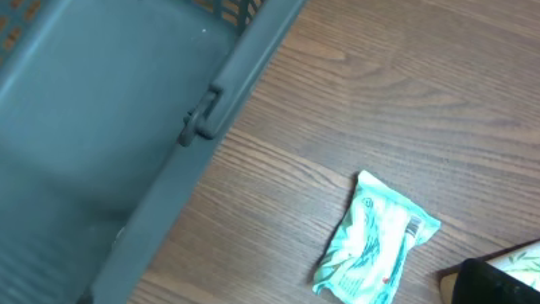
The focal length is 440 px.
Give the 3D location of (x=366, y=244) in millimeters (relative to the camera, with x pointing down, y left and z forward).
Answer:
(85, -88, 425)

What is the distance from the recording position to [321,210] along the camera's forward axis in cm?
45.3

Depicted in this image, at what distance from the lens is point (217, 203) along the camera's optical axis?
0.449 meters

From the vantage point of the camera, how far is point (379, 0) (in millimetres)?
490

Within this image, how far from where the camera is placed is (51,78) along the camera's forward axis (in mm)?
438

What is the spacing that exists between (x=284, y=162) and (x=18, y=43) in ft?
1.005

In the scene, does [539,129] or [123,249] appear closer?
[123,249]

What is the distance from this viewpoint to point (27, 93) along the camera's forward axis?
0.435 m

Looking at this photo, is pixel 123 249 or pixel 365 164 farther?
pixel 365 164

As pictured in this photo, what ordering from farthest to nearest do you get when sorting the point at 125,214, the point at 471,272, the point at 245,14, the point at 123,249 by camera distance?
the point at 125,214
the point at 245,14
the point at 123,249
the point at 471,272

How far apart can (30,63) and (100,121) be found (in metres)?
0.104

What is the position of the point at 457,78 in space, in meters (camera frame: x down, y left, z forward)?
(-0.077, -0.193, 0.479)

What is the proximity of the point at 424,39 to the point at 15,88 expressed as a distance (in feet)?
1.449

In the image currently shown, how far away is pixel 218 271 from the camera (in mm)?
440

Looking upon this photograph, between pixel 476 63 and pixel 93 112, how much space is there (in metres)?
0.404

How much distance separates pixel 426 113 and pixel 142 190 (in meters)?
0.302

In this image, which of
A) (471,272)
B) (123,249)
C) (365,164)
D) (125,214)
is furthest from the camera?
(365,164)

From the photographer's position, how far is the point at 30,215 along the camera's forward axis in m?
0.419

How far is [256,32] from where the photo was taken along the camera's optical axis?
0.181 m

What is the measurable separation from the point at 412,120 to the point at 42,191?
387 mm

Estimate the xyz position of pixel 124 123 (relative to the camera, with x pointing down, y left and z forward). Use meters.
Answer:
(-0.030, 0.151, 0.438)

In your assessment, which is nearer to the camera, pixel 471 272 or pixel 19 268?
pixel 471 272

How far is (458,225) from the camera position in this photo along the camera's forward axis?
1.500 feet
